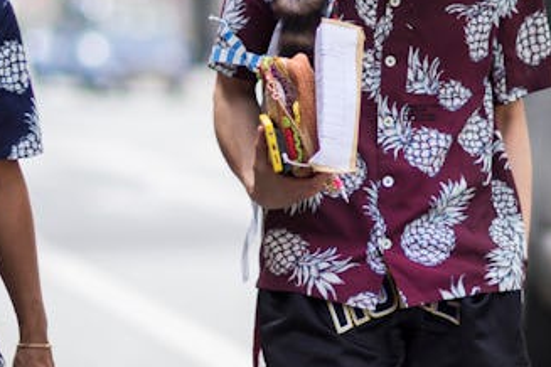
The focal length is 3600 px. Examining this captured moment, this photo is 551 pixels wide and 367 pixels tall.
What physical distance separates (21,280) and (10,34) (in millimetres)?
407

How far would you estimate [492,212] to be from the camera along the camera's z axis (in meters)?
6.06

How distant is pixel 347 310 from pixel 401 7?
509 millimetres

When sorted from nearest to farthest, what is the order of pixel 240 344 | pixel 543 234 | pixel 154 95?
pixel 543 234 → pixel 240 344 → pixel 154 95

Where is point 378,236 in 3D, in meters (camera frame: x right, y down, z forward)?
(0.17, 0.09, 5.89)

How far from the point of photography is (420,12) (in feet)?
19.5

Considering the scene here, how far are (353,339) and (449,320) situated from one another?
0.58 ft

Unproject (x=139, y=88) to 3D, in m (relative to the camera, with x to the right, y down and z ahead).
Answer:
(-2.36, -1.65, 62.24)

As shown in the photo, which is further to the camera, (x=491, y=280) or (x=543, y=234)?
(x=543, y=234)

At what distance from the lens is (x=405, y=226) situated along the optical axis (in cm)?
591

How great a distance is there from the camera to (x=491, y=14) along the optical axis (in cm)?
607

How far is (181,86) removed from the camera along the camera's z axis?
58637 millimetres

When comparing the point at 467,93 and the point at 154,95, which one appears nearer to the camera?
the point at 467,93

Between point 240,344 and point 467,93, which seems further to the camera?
point 240,344

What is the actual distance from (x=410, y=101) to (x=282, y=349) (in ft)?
1.52

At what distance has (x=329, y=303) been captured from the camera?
19.4 ft

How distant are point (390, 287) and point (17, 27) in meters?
0.78

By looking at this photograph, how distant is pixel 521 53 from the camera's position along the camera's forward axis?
614cm

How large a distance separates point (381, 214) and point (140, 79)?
5281cm

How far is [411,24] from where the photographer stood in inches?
234

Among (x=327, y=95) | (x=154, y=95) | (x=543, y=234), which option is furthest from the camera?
(x=154, y=95)

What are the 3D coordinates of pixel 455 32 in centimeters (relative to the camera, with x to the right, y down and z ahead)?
(30, -25, 599)

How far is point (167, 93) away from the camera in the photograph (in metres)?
59.4
